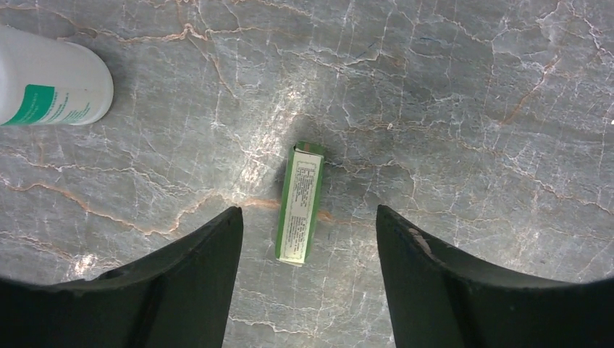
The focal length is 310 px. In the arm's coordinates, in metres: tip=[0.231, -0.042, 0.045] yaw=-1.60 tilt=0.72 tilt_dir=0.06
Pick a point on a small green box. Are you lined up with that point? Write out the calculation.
Small green box: pixel (305, 157)
Going straight down, the gripper lands at: (308, 212)
Gap right in the image ≈ 0.000 m
Gap up in the image ≈ 0.027 m
Image right, in the arm's axes = (cos(yaw), sin(yaw)) = (cos(-1.60), sin(-1.60)) = (-0.029, -1.000)
Image up, in the arm's axes = (-sin(yaw), cos(yaw)) = (1.000, -0.029)
Move = gap right × image right + gap up × image up = 0.000 × (-0.029, -1.000) + 0.027 × (1.000, -0.029) = (0.027, -0.001) m
Target = tip + move = (0.231, -0.042) + (0.027, -0.001) = (0.258, -0.043) m
Distance to move = √(0.027² + (-0.001)²) = 0.027 m
Lined up (within 0.02 m)? 0.027 ≥ 0.02, so no
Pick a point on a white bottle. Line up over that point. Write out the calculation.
White bottle: pixel (56, 83)
Going straight down, the gripper lands at: (308, 212)
Gap right in the image ≈ -0.117 m
Gap up in the image ≈ 0.063 m
Image right, in the arm's axes = (cos(yaw), sin(yaw)) = (cos(-1.60), sin(-1.60)) = (-0.029, -1.000)
Image up, in the arm's axes = (-sin(yaw), cos(yaw)) = (1.000, -0.029)
Move = gap right × image right + gap up × image up = -0.117 × (-0.029, -1.000) + 0.063 × (1.000, -0.029) = (0.066, 0.115) m
Target = tip + move = (0.231, -0.042) + (0.066, 0.115) = (0.297, 0.073) m
Distance to move = √(0.066² + 0.115²) = 0.133 m
Already lined up (within 0.02 m)? 0.133 ≥ 0.02, so no
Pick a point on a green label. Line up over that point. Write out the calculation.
Green label: pixel (39, 94)
Going straight down, the gripper lands at: (308, 212)
Gap right in the image ≈ -0.118 m
Gap up in the image ≈ 0.057 m
Image right, in the arm's axes = (cos(yaw), sin(yaw)) = (cos(-1.60), sin(-1.60)) = (-0.029, -1.000)
Image up, in the arm's axes = (-sin(yaw), cos(yaw)) = (1.000, -0.029)
Move = gap right × image right + gap up × image up = -0.118 × (-0.029, -1.000) + 0.057 × (1.000, -0.029) = (0.060, 0.116) m
Target = tip + move = (0.231, -0.042) + (0.060, 0.116) = (0.291, 0.074) m
Distance to move = √(0.060² + 0.116²) = 0.131 m
Already lined up (within 0.02 m)? 0.131 ≥ 0.02, so no
